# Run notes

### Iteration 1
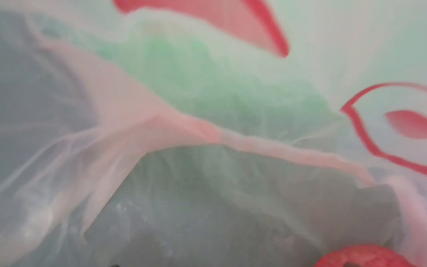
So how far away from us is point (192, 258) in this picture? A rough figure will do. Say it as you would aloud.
Sixteen centimetres

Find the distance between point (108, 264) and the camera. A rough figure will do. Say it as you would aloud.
Sixteen centimetres


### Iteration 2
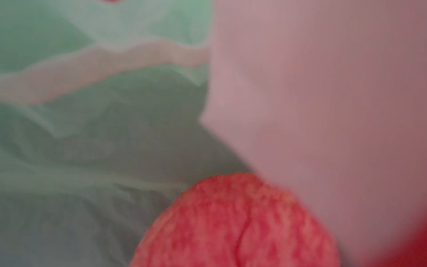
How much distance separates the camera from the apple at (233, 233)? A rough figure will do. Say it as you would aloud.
Seven centimetres

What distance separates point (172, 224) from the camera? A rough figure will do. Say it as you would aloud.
Seven centimetres


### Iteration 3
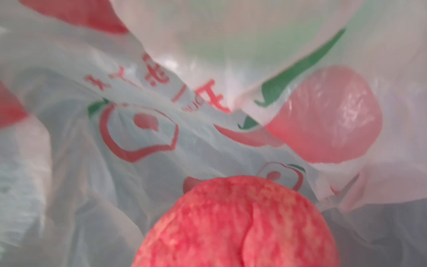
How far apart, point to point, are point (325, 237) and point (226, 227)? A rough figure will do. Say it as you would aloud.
Three centimetres

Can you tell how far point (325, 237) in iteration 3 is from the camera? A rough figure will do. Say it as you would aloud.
Seven centimetres

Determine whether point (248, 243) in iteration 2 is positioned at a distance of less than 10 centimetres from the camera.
Yes

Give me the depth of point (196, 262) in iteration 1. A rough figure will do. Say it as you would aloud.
Sixteen centimetres

